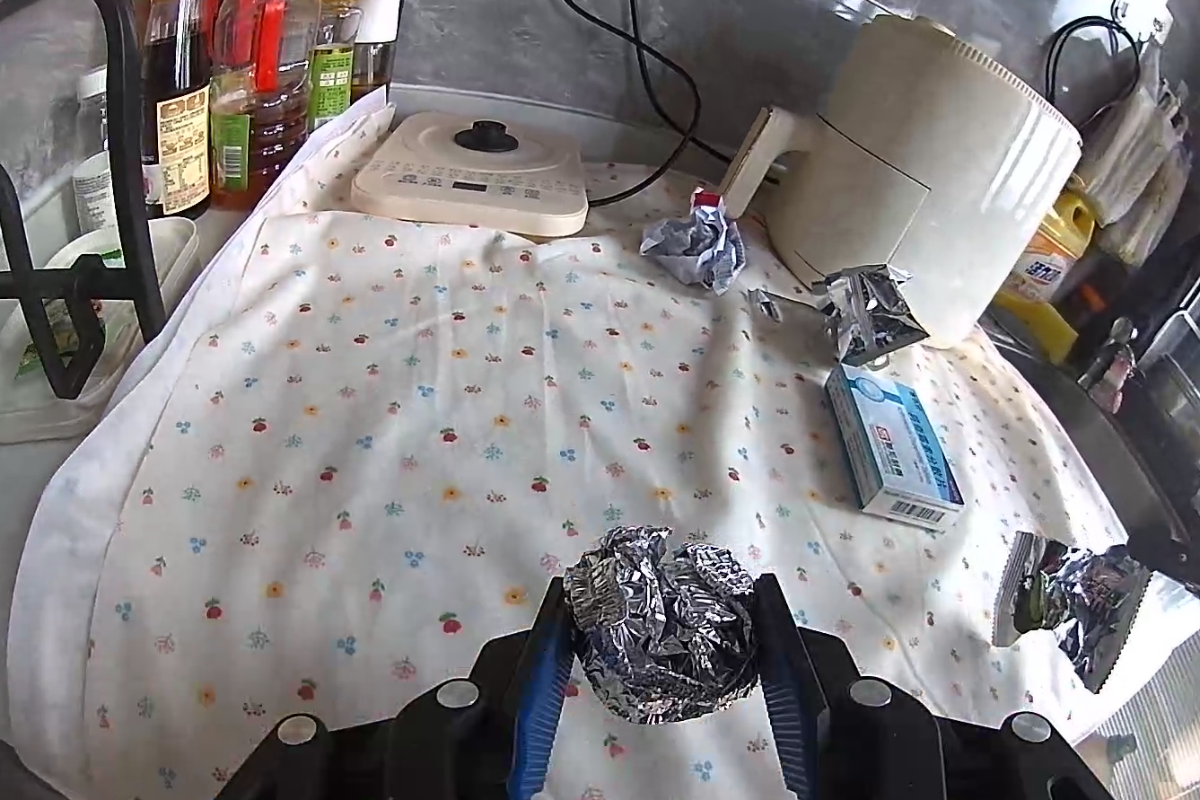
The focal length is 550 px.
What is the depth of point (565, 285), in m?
0.320
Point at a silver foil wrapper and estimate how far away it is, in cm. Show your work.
Position in the image: (662, 624)
Endpoints: (575, 627), (750, 620)
Size in the image = √((750 − 575)² + (627 − 620)²) = 175 px
Physical size ≈ 3.2 cm
Depth = focal length × physical size ÷ size in the image = 550 × 3.2 ÷ 175 = 10.1 cm
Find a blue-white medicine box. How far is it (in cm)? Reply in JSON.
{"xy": [902, 474], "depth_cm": 26.9}
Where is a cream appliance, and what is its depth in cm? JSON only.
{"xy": [932, 162], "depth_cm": 32.3}
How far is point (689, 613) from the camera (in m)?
0.097
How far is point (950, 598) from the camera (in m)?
0.250
